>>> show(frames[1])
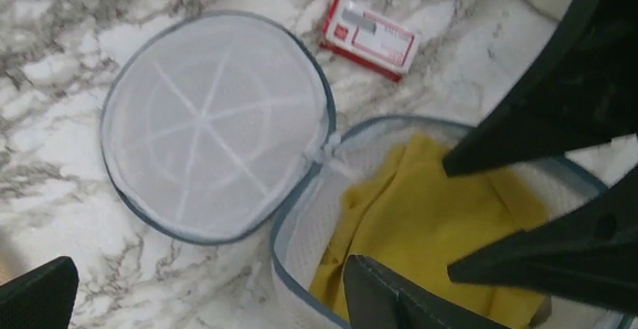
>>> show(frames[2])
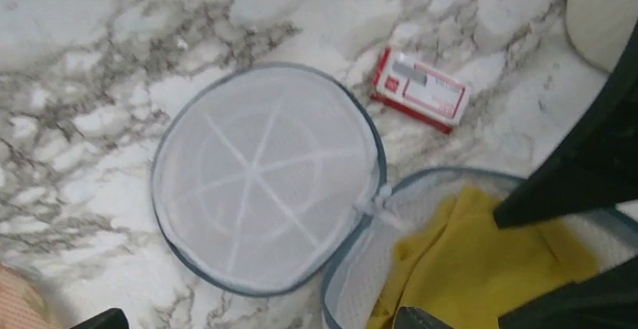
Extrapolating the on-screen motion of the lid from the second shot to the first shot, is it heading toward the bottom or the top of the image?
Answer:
The top.
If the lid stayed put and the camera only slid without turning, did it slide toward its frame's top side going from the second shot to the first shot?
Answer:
No.
